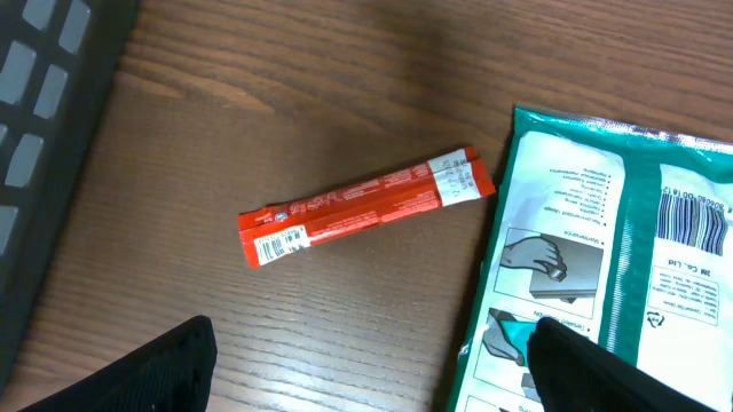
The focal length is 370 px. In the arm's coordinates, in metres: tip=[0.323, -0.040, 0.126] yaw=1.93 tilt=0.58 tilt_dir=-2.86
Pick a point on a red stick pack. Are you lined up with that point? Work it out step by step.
Red stick pack: at (283, 228)
Where the gripper would land: (355, 287)
Error right in the image ≈ -0.045 m
Error up in the image ≈ 0.036 m
Image right, in the arm's axes = (cos(yaw), sin(yaw)) = (cos(1.93), sin(1.93)) = (-0.352, 0.936)
Image up, in the arm's axes = (-sin(yaw), cos(yaw)) = (-0.936, -0.352)
Move = error right * image right + error up * image up = -0.045 * (-0.352, 0.936) + 0.036 * (-0.936, -0.352) = (-0.018, -0.055) m
Goal = tip + move = (0.323, -0.040) + (-0.018, -0.055) = (0.305, -0.095) m
Length of the move = sqrt((-0.018)^2 + (-0.055)^2) = 0.058 m
Lined up (within 0.02 m)? 0.058 >= 0.02, so no
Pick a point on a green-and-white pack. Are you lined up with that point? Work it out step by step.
Green-and-white pack: at (609, 253)
Where the gripper would land: (355, 287)
Error right in the image ≈ 0.137 m
Error up in the image ≈ 0.022 m
Image right, in the arm's axes = (cos(yaw), sin(yaw)) = (cos(1.93), sin(1.93)) = (-0.352, 0.936)
Image up, in the arm's axes = (-sin(yaw), cos(yaw)) = (-0.936, -0.352)
Move = error right * image right + error up * image up = 0.137 * (-0.352, 0.936) + 0.022 * (-0.936, -0.352) = (-0.069, 0.120) m
Goal = tip + move = (0.323, -0.040) + (-0.069, 0.120) = (0.254, 0.080) m
Length of the move = sqrt((-0.069)^2 + 0.120^2) = 0.138 m
Lined up (within 0.02 m)? 0.138 >= 0.02, so no
